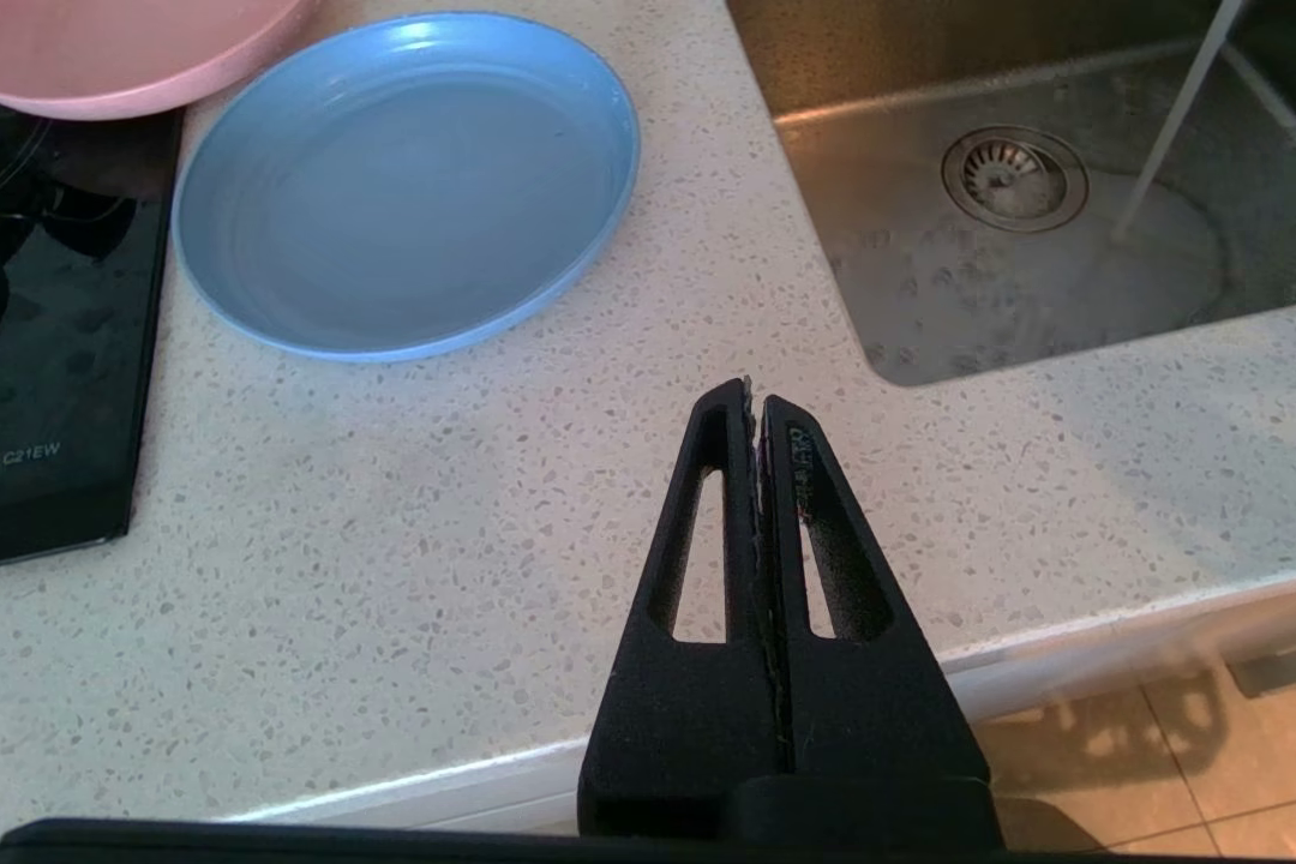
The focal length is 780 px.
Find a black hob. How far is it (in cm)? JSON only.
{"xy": [31, 193], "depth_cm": 37.3}
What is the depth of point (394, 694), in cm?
25.8
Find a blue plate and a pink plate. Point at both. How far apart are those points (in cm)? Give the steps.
Blue plate: pixel (400, 202), depth ≈ 37.1 cm
Pink plate: pixel (64, 58), depth ≈ 41.6 cm
Gap across the image ≈ 21.8 cm
Depth gap = 41.6 - 37.1 = 4.5 cm
Total distance = sqrt(gap across the image^2 + depth gap^2) = sqrt(21.8^2 + 4.5^2) = 22.3 cm
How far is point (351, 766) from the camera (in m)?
0.249
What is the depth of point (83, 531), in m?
0.286
